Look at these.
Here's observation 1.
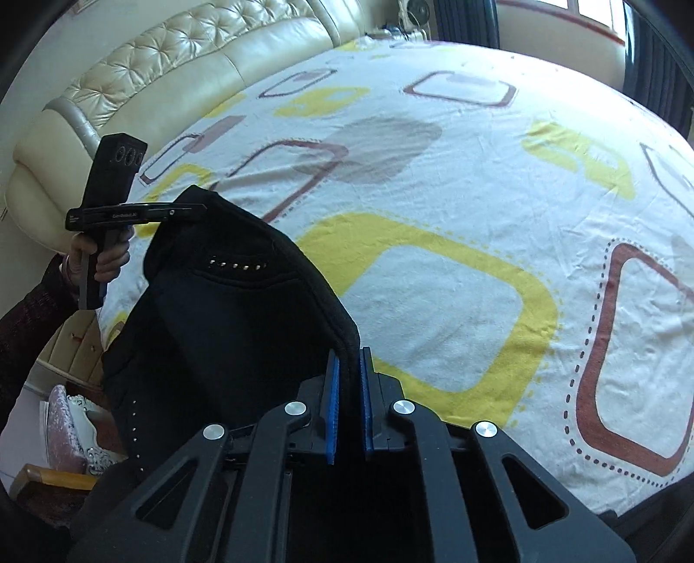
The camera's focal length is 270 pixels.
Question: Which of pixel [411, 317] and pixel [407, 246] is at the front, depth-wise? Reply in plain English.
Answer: Between pixel [411, 317] and pixel [407, 246], the one that comes first in depth is pixel [411, 317].

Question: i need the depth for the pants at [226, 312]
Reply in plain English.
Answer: The pants at [226, 312] is at a depth of 0.219 metres.

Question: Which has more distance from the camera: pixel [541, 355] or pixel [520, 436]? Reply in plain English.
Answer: Given pixel [520, 436] and pixel [541, 355], the farther one from the lens is pixel [541, 355].

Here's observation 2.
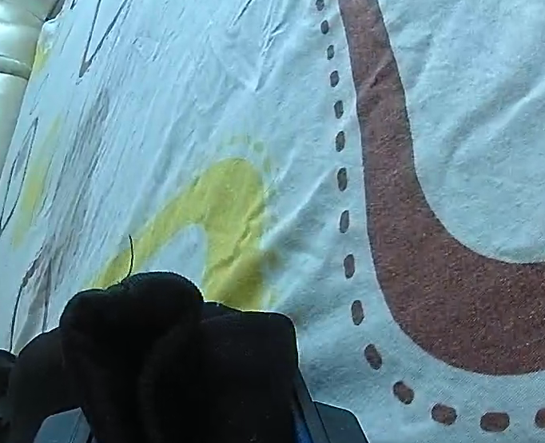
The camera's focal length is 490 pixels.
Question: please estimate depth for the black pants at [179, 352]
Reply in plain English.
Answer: In this image, the depth of the black pants at [179, 352] is roughly 0.096 metres.

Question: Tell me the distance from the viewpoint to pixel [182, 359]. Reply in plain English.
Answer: The camera sees pixel [182, 359] at a depth of 0.096 metres.

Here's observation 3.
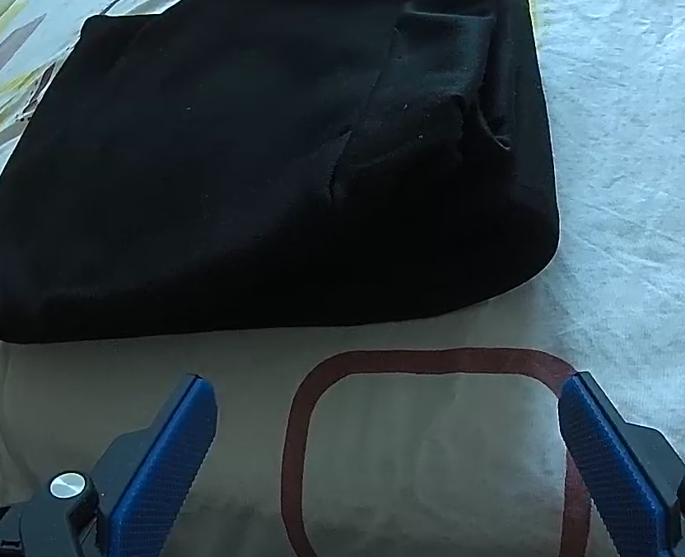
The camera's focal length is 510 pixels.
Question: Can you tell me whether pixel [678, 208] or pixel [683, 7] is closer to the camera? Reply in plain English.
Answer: Looking at pixel [678, 208] and pixel [683, 7], the camera sits closer to pixel [678, 208].

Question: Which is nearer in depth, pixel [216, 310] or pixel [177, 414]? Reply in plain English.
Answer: Between pixel [216, 310] and pixel [177, 414], the one closer to the camera is pixel [177, 414].

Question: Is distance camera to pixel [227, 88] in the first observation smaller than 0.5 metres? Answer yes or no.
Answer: no

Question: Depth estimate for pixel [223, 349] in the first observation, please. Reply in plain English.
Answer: Seen from the camera, pixel [223, 349] in the first observation lies at a depth of 0.207 metres.

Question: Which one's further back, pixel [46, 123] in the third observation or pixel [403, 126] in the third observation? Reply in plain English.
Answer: Given pixel [46, 123] in the third observation and pixel [403, 126] in the third observation, the farther one from the lens is pixel [46, 123] in the third observation.

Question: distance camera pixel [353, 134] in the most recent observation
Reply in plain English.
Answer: Pixel [353, 134] in the most recent observation appears at a camera distance of 0.151 metres.

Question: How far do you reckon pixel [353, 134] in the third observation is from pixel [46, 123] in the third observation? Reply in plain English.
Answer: The distance of pixel [353, 134] in the third observation from pixel [46, 123] in the third observation is about 0.233 metres.

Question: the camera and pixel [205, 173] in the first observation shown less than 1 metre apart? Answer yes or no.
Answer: yes

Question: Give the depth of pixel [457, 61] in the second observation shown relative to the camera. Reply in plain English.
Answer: The z-distance from the camera to pixel [457, 61] in the second observation shown is 0.117 metres.

